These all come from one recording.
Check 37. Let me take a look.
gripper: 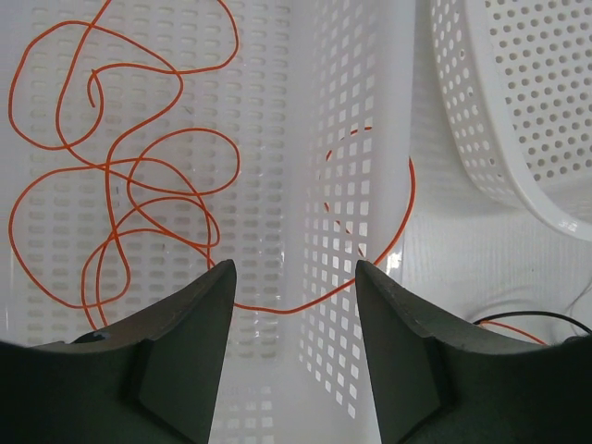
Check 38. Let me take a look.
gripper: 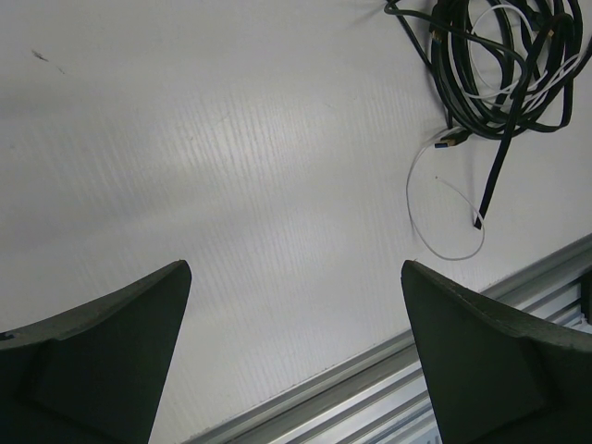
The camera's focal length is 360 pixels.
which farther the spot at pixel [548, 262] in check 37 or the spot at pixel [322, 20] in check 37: The spot at pixel [548, 262] in check 37.
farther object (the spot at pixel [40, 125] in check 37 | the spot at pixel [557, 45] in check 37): The spot at pixel [557, 45] in check 37.
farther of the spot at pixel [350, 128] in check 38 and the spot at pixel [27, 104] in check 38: The spot at pixel [350, 128] in check 38.
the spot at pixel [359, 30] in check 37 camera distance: 7.3 inches.
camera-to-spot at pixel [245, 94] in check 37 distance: 10.0 inches.
